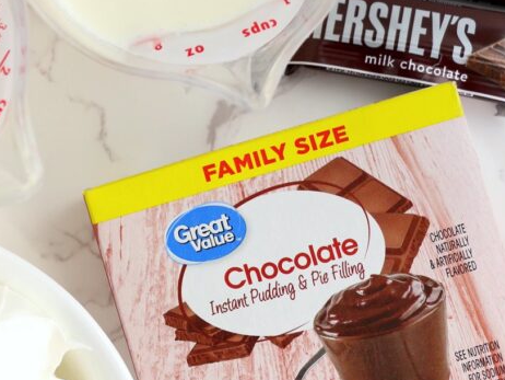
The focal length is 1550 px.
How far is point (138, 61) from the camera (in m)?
0.465
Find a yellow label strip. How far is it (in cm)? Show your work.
Location: (272, 153)
Edges: (89, 207), (457, 96)
Size in the image = √((457 − 89)² + (207 − 96)²) = 384 px
True size ≈ 12.5 cm
Depth = focal length × true size / size in the image = 1550 × 12.5 / 384 = 50.5 cm
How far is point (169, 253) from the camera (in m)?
0.500
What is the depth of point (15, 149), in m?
0.439
